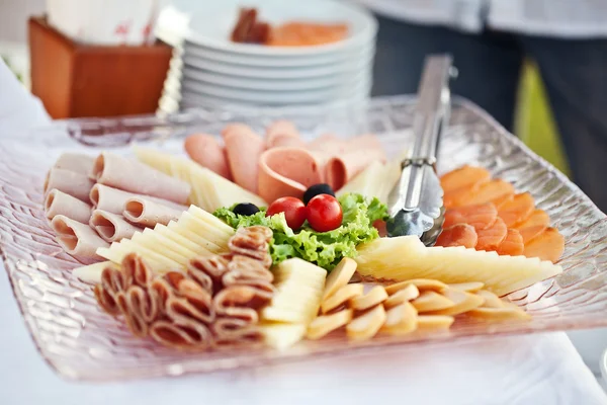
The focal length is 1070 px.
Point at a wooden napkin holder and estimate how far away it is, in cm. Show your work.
Location: (94, 75)
Endpoints: (30, 64), (163, 85)
Size in the image = √((163 − 30)² + (85 − 64)²) = 135 px
Real size ≈ 13.7 cm
Depth = focal length × real size ÷ size in the image = 1070 × 13.7 ÷ 135 = 108.6 cm
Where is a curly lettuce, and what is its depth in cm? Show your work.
Location: (317, 240)
Endpoints: (215, 216), (385, 218)
Size in the image = √((385 − 215)² + (218 − 216)²) = 170 px
Real size ≈ 12.6 cm
Depth = focal length × real size ÷ size in the image = 1070 × 12.6 ÷ 170 = 79.3 cm
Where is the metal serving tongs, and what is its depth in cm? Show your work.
Location: (422, 158)
Endpoints: (412, 233), (440, 55)
Size in the image = √((440 − 412)² + (233 − 55)²) = 180 px
Real size ≈ 15.1 cm
Depth = focal length × real size ÷ size in the image = 1070 × 15.1 ÷ 180 = 89.8 cm
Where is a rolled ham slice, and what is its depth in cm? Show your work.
Location: (139, 178)
Endpoints: (94, 164), (189, 193)
Size in the image = √((189 − 94)² + (193 − 164)²) = 99 px
Real size ≈ 8.1 cm
Depth = focal length × real size ÷ size in the image = 1070 × 8.1 ÷ 99 = 87.5 cm
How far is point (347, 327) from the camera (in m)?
0.718
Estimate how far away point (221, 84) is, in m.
1.124
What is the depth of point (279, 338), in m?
0.697
